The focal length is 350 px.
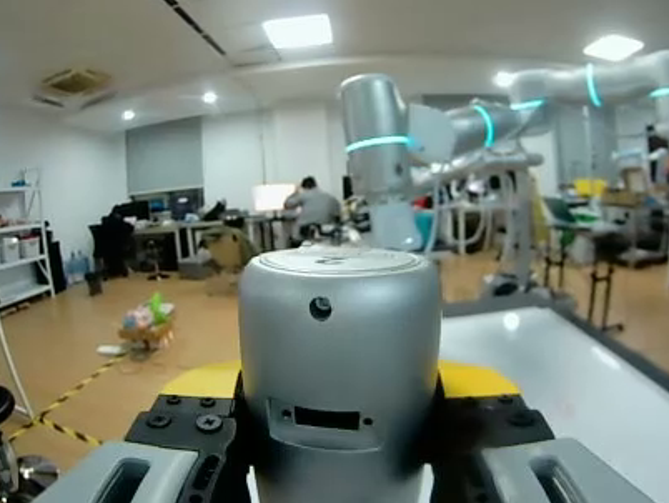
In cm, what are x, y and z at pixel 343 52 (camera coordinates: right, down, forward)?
(9.0, -219.4, 346.6)

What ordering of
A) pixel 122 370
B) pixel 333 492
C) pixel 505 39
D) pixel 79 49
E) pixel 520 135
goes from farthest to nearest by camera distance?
pixel 505 39 → pixel 79 49 → pixel 122 370 → pixel 520 135 → pixel 333 492

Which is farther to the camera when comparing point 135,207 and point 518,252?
point 135,207

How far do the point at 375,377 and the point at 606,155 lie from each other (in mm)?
5414

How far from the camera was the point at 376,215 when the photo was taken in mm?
530

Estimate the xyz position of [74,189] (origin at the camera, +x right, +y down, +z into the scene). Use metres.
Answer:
(-3.914, -0.806, 4.174)

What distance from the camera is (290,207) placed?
428.1 centimetres

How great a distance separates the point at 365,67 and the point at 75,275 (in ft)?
16.316

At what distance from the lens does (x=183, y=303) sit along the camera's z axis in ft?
11.455

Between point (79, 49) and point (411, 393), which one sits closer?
point (411, 393)

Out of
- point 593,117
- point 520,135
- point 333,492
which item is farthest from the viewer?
point 593,117

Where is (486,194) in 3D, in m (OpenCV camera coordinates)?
(2.199, -0.795, 4.717)

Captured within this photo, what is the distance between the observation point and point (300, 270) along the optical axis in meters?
0.075

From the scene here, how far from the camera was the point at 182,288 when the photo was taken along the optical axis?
4123 millimetres

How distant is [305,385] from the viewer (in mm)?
74

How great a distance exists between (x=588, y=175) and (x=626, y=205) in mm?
920

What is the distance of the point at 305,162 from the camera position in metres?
4.996

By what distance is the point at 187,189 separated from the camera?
514.9 centimetres

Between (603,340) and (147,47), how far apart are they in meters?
3.772

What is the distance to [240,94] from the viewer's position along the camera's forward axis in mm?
4375

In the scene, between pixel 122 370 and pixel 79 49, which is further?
pixel 79 49

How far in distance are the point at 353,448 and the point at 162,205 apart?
5.933 meters

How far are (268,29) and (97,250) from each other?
4.181 metres
